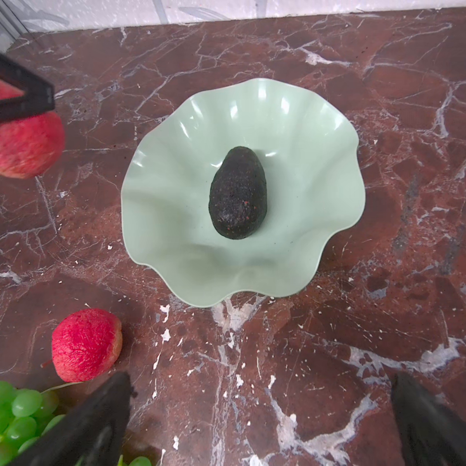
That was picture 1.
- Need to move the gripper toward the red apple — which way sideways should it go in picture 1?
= left
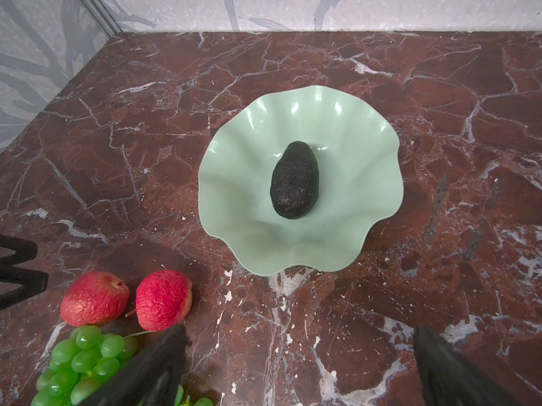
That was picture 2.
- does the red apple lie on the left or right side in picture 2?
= left
